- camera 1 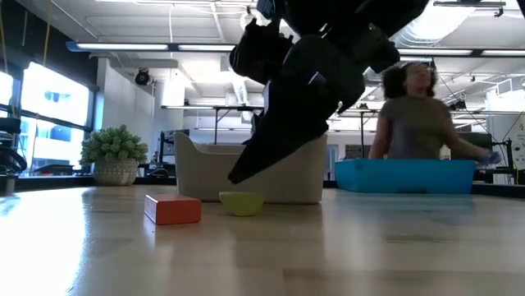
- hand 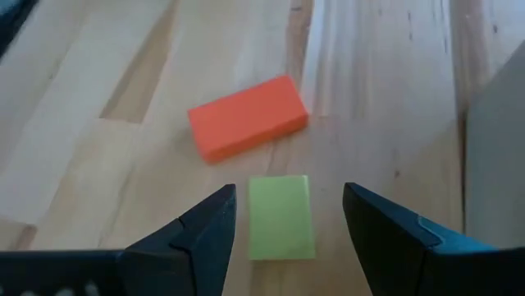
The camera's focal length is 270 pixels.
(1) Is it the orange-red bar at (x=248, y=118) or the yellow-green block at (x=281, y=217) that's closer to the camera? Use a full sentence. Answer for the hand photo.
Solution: Comparing the orange-red bar at (x=248, y=118) with the yellow-green block at (x=281, y=217), the nearer to the camera is the yellow-green block.
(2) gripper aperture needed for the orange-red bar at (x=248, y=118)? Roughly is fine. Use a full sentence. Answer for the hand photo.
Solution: The width of the orange-red bar at (x=248, y=118) is 3 cm.
